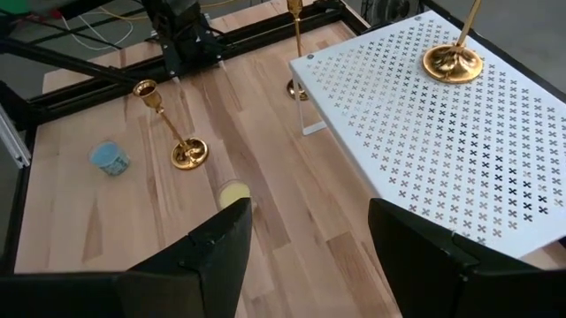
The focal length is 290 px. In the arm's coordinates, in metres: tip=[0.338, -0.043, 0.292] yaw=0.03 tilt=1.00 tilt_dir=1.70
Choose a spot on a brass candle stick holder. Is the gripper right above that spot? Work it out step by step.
Brass candle stick holder: pixel (189, 154)
Where the gripper would land: below the picture
Error right in the picture ≈ -0.228 m
Error up in the picture ≈ 0.257 m
Picture right, in the arm's axes = (cos(yaw), sin(yaw)) = (cos(0.03), sin(0.03)) = (1.000, 0.030)
Picture up, in the arm's axes = (-sin(yaw), cos(yaw)) = (-0.030, 1.000)
Move = error right · picture right + error up · picture up = -0.228 · (1.000, 0.030) + 0.257 · (-0.030, 1.000) = (-0.236, 0.250) m
Target = tip + move = (0.338, -0.043) + (-0.236, 0.250) = (0.102, 0.207) m
Length of the move = √((-0.236)² + 0.250²) = 0.344 m
Lined up (within 0.02 m)? 0.344 ≥ 0.02, so no
